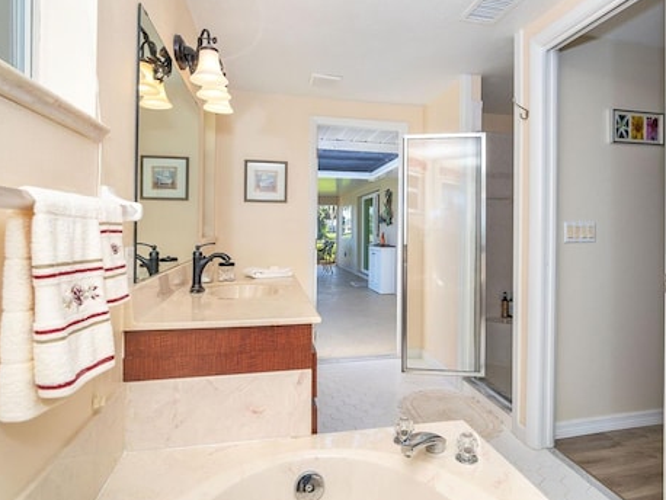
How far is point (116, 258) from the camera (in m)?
0.882
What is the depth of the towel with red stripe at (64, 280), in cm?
65.3
